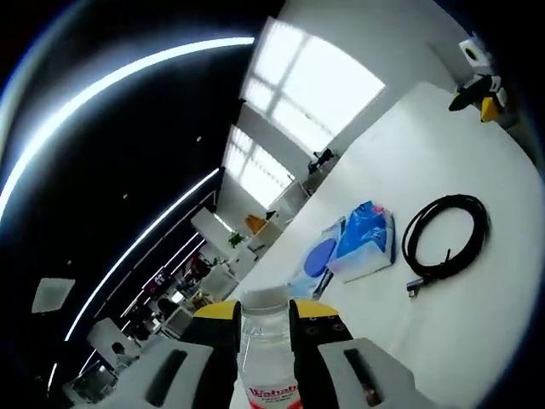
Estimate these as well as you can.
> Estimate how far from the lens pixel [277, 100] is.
That's 246.7 cm.
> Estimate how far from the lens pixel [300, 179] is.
That's 328.1 cm.
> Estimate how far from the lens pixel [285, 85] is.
That's 217.9 cm.
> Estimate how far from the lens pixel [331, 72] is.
That's 164.1 cm.
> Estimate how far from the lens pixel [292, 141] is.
That's 286.2 cm.
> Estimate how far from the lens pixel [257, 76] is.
That's 230.4 cm.
